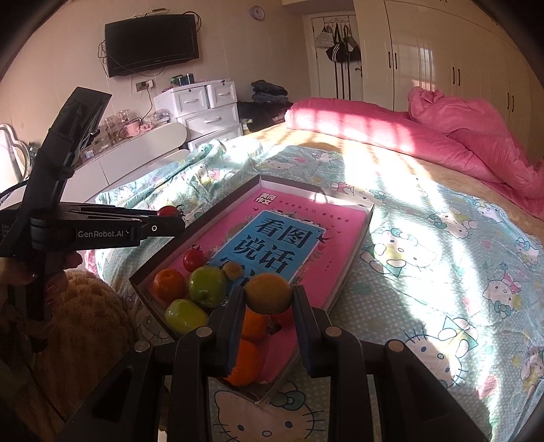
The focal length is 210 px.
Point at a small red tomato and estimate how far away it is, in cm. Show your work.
Pixel: (194, 260)
Endpoints: (183, 266), (203, 251)
Apparent span = sqrt((203 - 183)^2 + (266 - 251)^2) = 25 px
Physical span ≈ 3.2 cm
Depth = focal length * physical span / apparent span = 210 * 3.2 / 25 = 26.9 cm
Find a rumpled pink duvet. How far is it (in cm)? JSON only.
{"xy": [391, 133], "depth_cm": 56.9}
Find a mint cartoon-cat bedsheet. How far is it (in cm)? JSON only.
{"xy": [442, 272], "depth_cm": 21.3}
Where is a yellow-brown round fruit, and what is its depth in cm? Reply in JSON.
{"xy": [269, 293], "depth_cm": 10.8}
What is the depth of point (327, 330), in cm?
7.6
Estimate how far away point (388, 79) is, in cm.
155.9
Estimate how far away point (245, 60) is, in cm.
158.5
